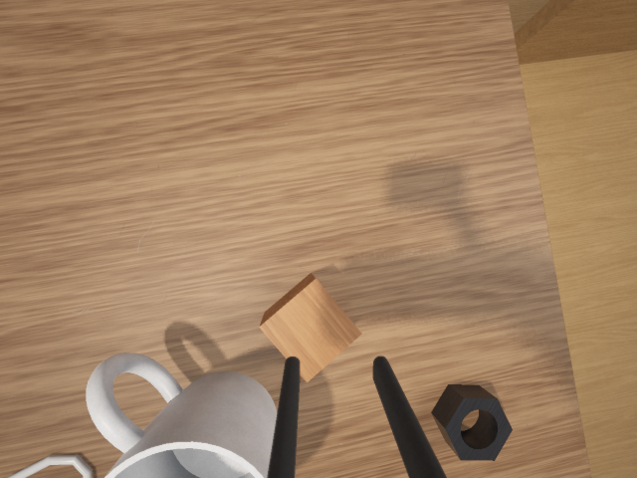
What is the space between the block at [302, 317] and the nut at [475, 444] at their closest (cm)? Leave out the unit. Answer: 8.3
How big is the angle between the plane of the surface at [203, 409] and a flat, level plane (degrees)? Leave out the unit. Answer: 89
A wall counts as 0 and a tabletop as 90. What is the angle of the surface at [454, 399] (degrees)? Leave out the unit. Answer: 0
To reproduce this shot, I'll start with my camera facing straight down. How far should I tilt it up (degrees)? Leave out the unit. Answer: 5
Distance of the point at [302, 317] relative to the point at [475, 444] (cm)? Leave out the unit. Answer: 14.4
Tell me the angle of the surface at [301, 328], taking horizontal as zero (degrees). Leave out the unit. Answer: 0
